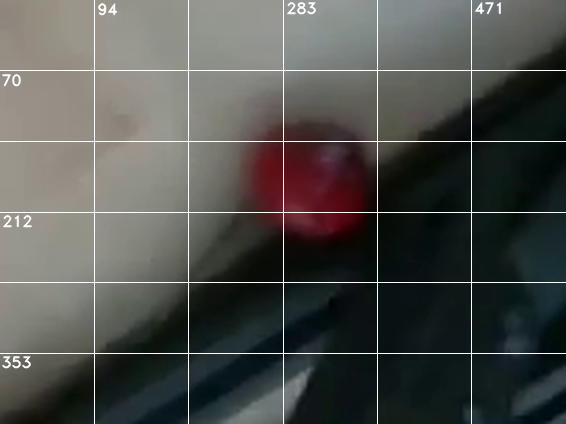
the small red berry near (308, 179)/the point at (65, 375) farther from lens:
The point at (65, 375).
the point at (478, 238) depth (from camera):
16.1 cm.
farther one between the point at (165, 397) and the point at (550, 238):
The point at (165, 397).
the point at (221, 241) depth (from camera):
19.1 cm.
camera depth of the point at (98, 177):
17.9 cm.
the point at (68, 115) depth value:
17.1 cm.
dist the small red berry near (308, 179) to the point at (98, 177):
4.1 cm.
